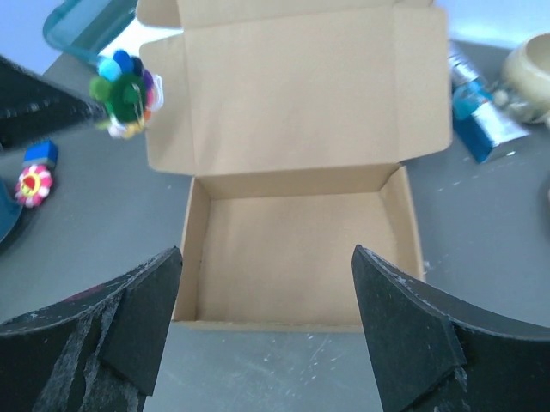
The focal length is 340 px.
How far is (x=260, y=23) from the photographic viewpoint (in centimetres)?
39.8

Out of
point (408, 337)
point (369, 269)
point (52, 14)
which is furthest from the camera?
point (52, 14)

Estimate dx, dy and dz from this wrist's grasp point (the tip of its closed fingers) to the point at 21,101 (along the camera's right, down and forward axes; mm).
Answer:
(-171, -94, 80)

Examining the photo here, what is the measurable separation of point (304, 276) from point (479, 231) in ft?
0.724

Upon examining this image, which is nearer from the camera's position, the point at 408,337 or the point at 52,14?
the point at 408,337

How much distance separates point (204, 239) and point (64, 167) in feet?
0.955

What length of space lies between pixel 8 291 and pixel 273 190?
0.399 m

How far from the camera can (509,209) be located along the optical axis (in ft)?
1.361

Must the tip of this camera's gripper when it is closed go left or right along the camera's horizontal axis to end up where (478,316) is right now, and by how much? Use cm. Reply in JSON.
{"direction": "right", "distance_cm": 5.1}

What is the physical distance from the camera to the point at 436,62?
1.226 feet

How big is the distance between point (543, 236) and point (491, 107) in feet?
0.570

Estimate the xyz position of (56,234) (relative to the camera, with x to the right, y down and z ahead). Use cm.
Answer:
(-32.6, 3.8, 49.7)

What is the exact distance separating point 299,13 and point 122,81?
0.757 ft

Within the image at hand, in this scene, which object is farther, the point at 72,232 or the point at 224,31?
the point at 72,232

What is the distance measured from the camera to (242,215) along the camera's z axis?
1.526 ft

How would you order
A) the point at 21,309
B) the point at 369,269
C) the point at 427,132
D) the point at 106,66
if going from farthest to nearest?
1. the point at 21,309
2. the point at 427,132
3. the point at 106,66
4. the point at 369,269

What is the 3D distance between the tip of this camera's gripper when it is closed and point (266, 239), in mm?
296

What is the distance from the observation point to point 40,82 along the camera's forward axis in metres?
0.234

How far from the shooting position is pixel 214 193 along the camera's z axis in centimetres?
46.7

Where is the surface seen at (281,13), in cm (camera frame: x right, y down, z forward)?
(0.8, -23.1, 39.4)

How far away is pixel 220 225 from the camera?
1.520 feet

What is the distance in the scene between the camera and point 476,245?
0.402 m

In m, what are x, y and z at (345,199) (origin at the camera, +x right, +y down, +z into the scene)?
(0.095, -0.013, 0.453)

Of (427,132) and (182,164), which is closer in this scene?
(427,132)

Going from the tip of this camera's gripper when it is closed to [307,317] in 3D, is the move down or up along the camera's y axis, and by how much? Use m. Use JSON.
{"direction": "down", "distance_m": 0.107}

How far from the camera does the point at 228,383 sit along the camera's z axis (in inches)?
14.82

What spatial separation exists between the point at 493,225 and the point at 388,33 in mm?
263
